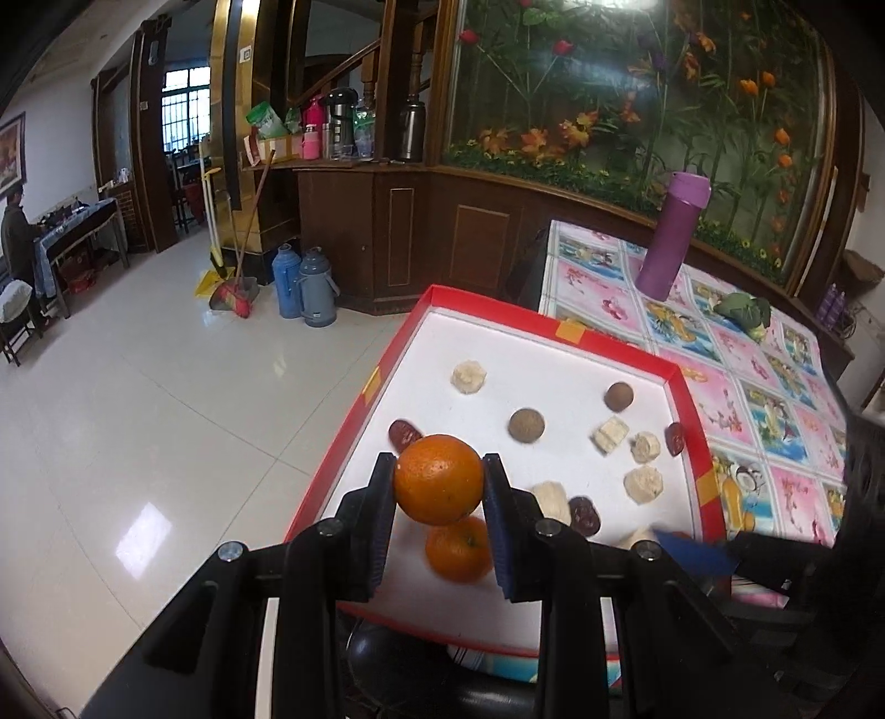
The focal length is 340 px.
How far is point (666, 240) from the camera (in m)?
0.404
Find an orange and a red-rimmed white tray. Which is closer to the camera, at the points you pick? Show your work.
Orange: pixel (437, 475), depth ≈ 10.2 cm
Red-rimmed white tray: pixel (557, 368), depth ≈ 28.4 cm
Comparison: 10.2 < 28.4
Answer: orange
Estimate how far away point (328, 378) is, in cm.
133.6
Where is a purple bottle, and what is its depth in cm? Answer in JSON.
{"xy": [686, 198], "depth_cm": 34.6}
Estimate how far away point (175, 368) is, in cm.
127.4
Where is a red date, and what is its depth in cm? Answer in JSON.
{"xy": [401, 433], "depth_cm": 19.4}
